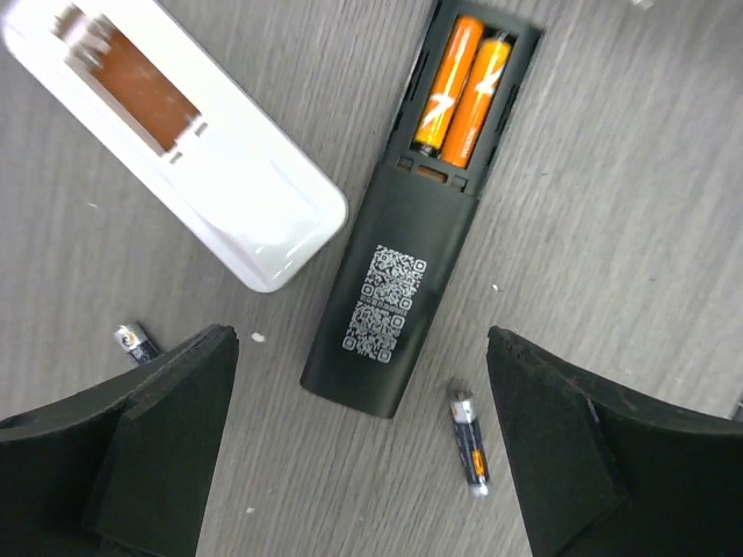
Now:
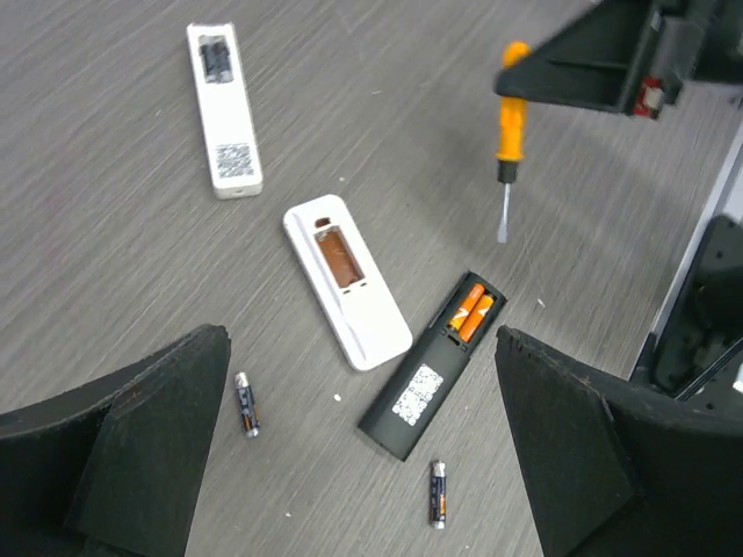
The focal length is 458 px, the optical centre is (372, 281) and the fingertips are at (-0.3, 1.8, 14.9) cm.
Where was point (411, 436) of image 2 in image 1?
[392, 380]
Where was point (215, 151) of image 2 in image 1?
out of view
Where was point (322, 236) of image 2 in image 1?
[89, 55]
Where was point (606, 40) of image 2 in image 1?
out of view
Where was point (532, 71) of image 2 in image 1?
out of view
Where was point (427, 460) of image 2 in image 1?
[442, 389]
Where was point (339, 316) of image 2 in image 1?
[187, 209]
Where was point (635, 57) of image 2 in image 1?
out of view
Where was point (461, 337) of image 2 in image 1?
[448, 160]
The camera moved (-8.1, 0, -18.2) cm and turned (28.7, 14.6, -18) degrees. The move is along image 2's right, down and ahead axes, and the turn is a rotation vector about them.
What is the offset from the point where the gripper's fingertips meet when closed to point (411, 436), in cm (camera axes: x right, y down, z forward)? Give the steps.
In image 1: (392, 380)
Lens distortion: small
Without the rotation = (392, 380) rotated by (-28.7, -14.6, 18) degrees = (173, 664)
Disparity in x = 173 - 411 = -238 px
Pixels from centre = 173 - 372 = -199 px
Depth = (focal length · move right - pixels from centre · move ahead) / disparity = (458 · (-8.1) - (-199) · (-18.2)) / (-238) = (-3709.8 - 3621.8) / (-238) = -7331.6 / (-238) = 30.8 cm
Right of the camera = (x - centre x) · depth / focal length = (411 - 372) · 30.8 / 458 = 2.6 cm
Down from the camera = (y - centre y) · depth / focal length = (436 - 281) · 30.8 / 458 = 10.4 cm
From the fingertips = (right, down, depth) - fingertips = (2.6, 10.4, 30.8) - (-0.3, 1.8, 14.9) = (2.9, 8.6, 15.9) cm
Between the fingers? no
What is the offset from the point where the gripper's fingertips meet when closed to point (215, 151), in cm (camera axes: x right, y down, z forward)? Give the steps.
In image 1: out of view, so can't triangulate
Depth ≈ 33.1 cm
Right of the camera ≈ -11.5 cm
Down from the camera ≈ -9.5 cm
From the fingertips = (right, down, depth) - fingertips = (-11.5, -9.5, 33.1) - (-0.3, 1.8, 14.9) = (-11.2, -11.3, 18.2) cm
Between the fingers? no
